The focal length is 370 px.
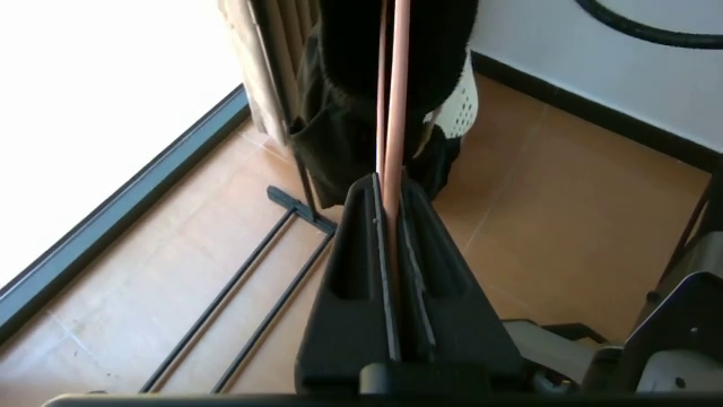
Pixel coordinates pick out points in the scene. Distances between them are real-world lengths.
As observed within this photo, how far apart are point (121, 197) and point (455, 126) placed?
1094 mm

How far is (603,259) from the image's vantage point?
1.116m

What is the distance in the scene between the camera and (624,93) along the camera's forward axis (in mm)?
1245

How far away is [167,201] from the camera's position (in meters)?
1.251

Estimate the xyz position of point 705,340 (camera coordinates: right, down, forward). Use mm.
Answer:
(307, 122, 323)

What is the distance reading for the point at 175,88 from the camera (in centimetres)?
118.2

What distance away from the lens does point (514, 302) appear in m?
1.062

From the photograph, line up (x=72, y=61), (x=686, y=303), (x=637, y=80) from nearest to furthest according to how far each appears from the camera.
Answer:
(x=686, y=303)
(x=72, y=61)
(x=637, y=80)

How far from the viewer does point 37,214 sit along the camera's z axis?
3.426 ft

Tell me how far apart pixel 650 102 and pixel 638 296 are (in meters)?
0.650

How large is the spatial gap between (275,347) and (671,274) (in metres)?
0.917

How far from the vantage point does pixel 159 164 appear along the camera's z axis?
4.137 ft

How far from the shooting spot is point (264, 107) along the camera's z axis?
1213mm

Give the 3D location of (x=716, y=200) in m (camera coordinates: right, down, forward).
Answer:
(0.363, -0.003, 0.369)

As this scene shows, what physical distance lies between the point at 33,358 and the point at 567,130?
6.102 feet

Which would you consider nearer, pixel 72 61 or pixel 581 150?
pixel 72 61

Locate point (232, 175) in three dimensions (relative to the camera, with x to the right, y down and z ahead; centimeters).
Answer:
(-44.9, -10.0, 130.2)

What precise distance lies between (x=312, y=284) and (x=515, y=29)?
1150 mm

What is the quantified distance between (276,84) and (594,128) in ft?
3.830

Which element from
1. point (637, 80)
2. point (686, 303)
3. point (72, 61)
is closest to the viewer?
point (686, 303)

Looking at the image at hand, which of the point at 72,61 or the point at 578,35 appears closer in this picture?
the point at 72,61

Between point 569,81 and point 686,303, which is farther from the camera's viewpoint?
point 569,81

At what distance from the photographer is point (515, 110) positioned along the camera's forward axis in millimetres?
1423
